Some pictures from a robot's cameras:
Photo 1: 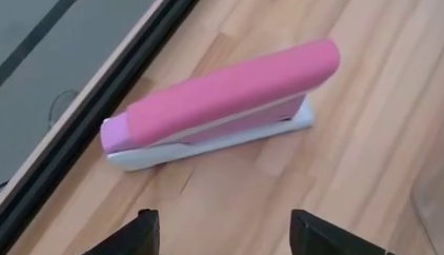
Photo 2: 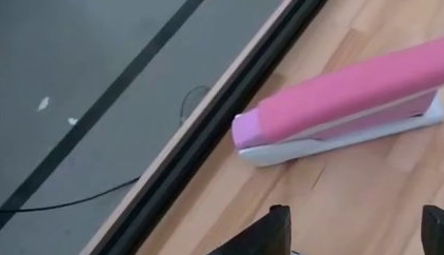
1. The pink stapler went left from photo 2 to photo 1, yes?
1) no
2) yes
2)
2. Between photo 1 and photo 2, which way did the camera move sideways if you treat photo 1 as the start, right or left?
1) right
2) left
2)
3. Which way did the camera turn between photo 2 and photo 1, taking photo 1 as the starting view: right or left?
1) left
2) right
1)
